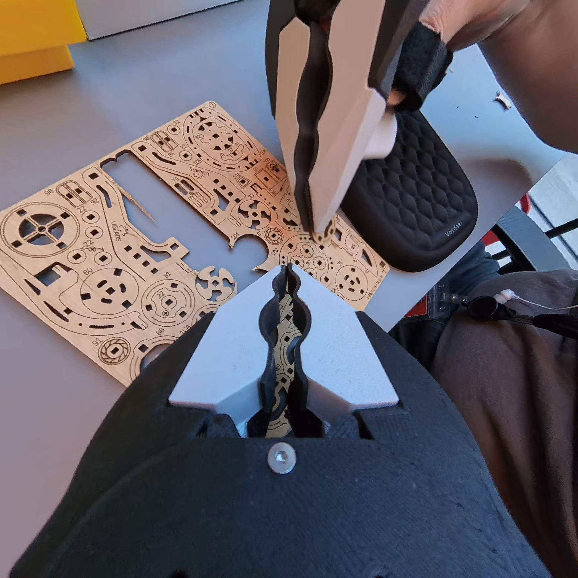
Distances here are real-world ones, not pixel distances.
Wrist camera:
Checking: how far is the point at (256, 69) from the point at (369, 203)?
roughly 146 mm
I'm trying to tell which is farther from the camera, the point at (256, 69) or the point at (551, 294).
Farther: the point at (551, 294)
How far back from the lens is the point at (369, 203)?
Maybe 174 mm.
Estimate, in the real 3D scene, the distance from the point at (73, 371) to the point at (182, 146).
~142 mm
